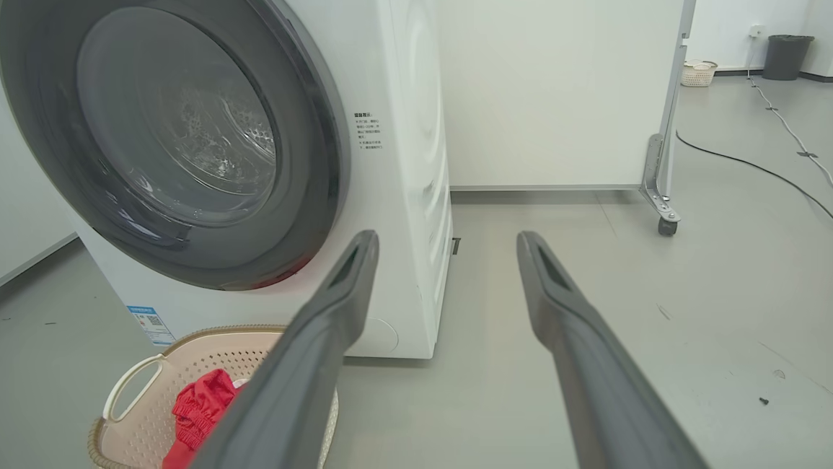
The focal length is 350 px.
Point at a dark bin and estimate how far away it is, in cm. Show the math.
Location: (787, 47)
Edge pixels: (766, 54), (803, 60)
Size in pixels = √((803 - 766)² + (60 - 54)²) = 37 px
Actual size ≈ 25.6 cm
Distance from the camera = focal length × actual size / size in pixels = 350 × 25.6 / 37 = 242.2 cm
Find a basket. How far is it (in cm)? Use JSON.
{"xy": [130, 441], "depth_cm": 50.2}
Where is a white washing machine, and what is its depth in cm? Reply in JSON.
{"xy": [217, 74], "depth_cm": 44.7}
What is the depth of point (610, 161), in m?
1.09
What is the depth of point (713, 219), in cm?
102.6
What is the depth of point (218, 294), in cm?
64.3
